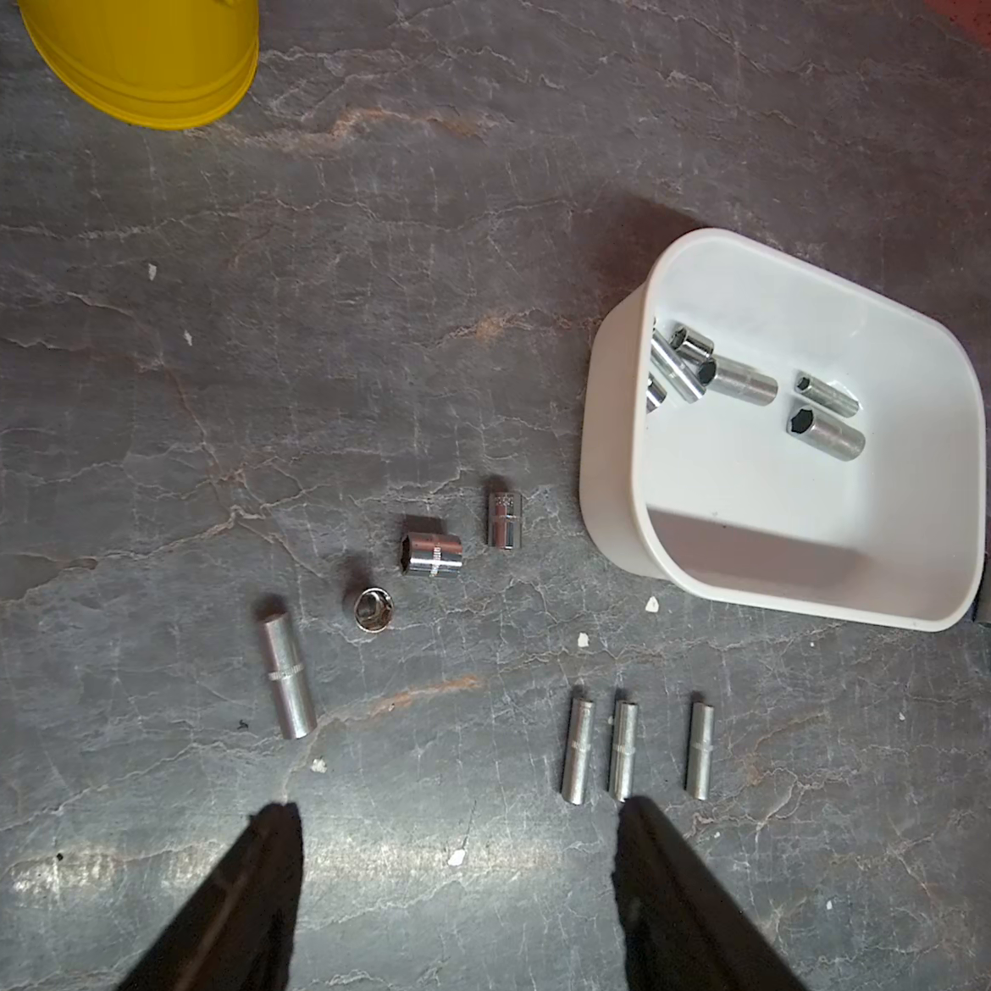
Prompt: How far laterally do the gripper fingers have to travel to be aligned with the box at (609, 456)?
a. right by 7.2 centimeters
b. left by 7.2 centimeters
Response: a

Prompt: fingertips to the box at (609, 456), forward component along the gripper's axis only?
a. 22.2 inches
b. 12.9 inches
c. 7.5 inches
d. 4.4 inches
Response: c

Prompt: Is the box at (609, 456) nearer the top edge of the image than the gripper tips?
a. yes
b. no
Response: a

